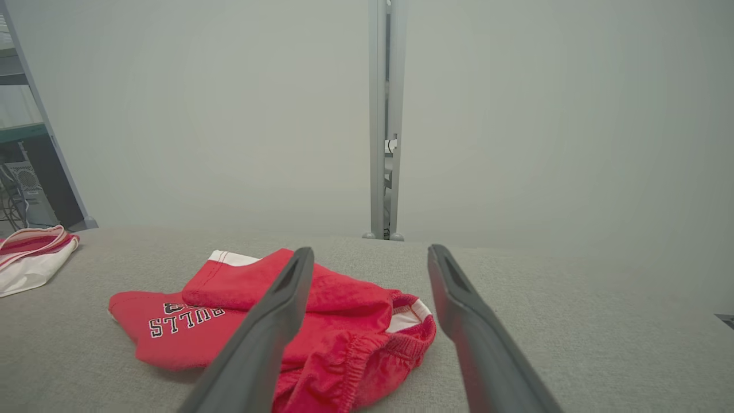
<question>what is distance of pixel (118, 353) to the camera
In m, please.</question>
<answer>0.242 meters</answer>
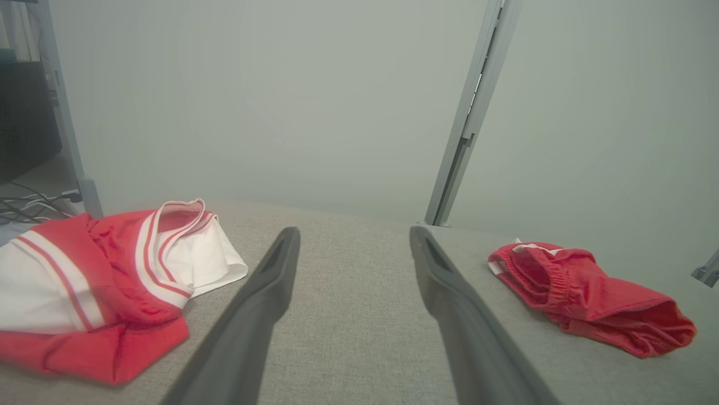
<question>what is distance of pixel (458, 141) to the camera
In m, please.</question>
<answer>0.704 meters</answer>
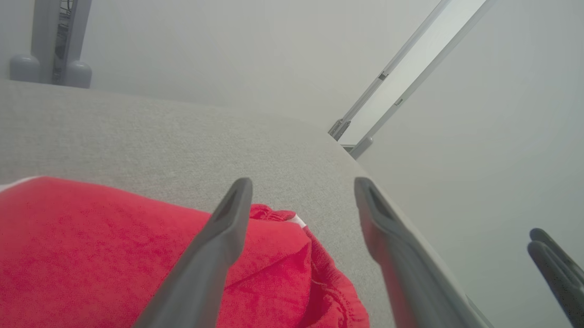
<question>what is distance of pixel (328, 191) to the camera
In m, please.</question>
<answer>0.405 meters</answer>
